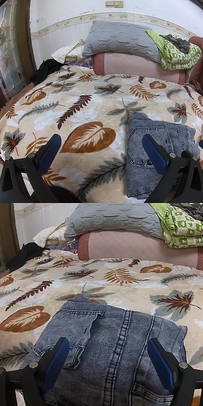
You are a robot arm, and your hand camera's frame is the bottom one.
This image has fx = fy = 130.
Prompt: Quick one: depth of the spot at (74, 323) (centimeters)? A rough figure will do. Don't use digits.
Response: twenty-one centimetres

Prompt: Work out how far the spot at (138, 226) is from the camera's viewpoint. Report lengths in centimeters. A rough figure will do. Don't use digits.
Response: fifty-six centimetres

Prompt: Depth-wise, how much farther is the spot at (201, 237) than the spot at (54, 371) (centimeters)? A rough figure will do. Don't use digits.
Response: thirty-five centimetres

Prompt: Can you see whether the spot at (102, 212) or the spot at (95, 373) is farther from the camera?
Response: the spot at (102, 212)

Prompt: Calculate the distance from the spot at (54, 371) to the spot at (138, 226). Report lengths in centimeters. A rough figure will do. Don't use digits.
Response: seventy centimetres

Prompt: i need the depth for the spot at (136, 374)
Report lengths in centimeters. A rough figure will do. Don't use digits.
Response: thirteen centimetres

